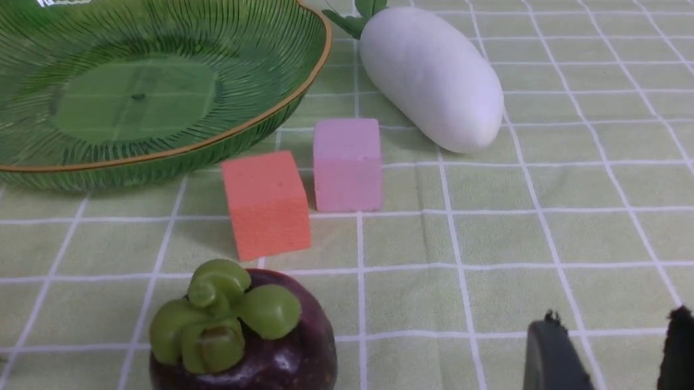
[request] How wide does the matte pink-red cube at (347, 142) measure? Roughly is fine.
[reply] 3 centimetres.
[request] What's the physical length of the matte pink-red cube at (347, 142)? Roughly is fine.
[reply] 5 centimetres.
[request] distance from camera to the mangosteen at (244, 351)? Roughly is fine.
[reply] 19 centimetres.
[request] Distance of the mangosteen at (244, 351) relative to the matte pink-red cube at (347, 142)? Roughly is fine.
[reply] 14 centimetres.
